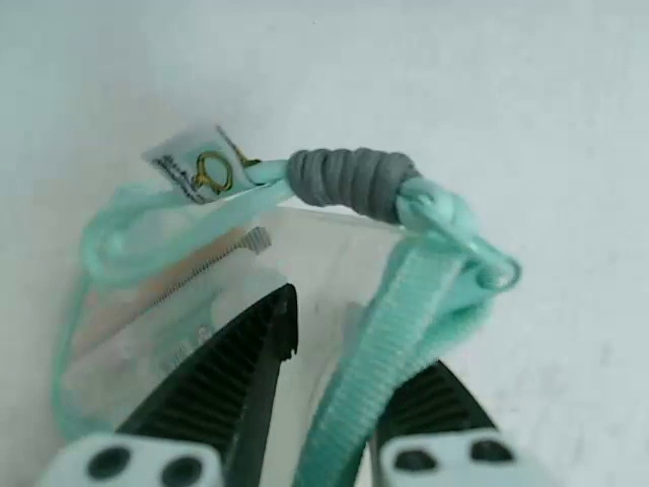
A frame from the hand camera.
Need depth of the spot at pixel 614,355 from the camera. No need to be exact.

Maybe 22cm.

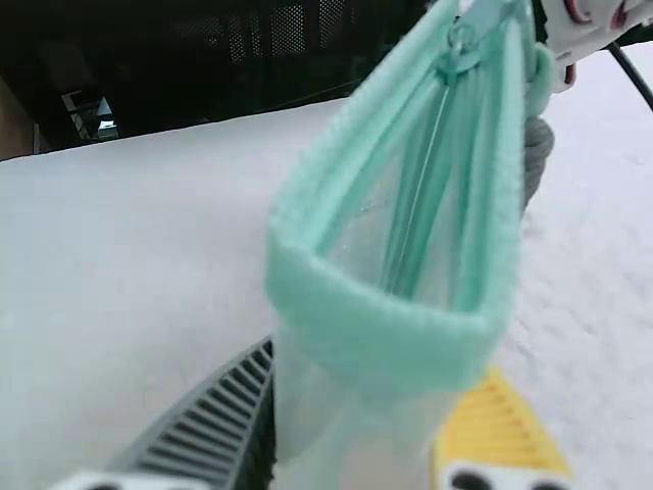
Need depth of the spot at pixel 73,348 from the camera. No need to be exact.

Maybe 30cm.

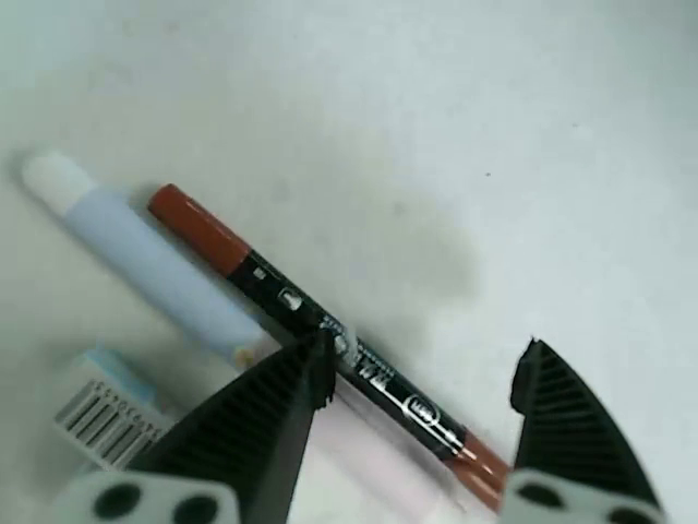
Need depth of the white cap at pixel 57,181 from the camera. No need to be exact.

Maybe 12cm.

